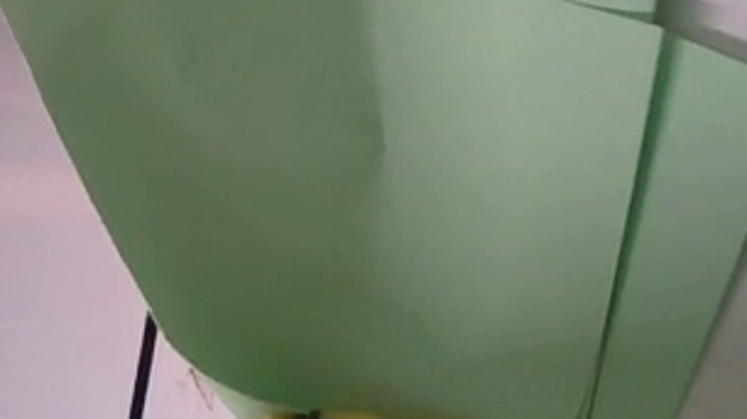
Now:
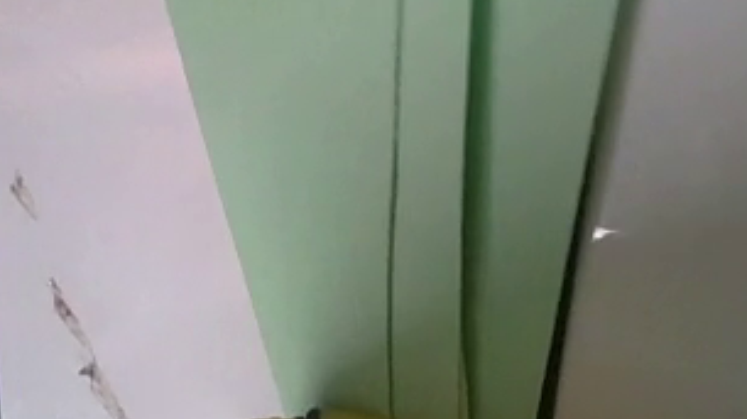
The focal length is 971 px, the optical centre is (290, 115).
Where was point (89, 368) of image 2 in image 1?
out of view
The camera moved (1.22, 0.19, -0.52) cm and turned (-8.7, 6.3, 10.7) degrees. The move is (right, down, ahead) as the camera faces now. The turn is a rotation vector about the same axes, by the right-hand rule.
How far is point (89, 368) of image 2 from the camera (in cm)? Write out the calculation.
Match in image 1: out of view, so can't triangulate
Estimated depth ≈ 13.5 cm
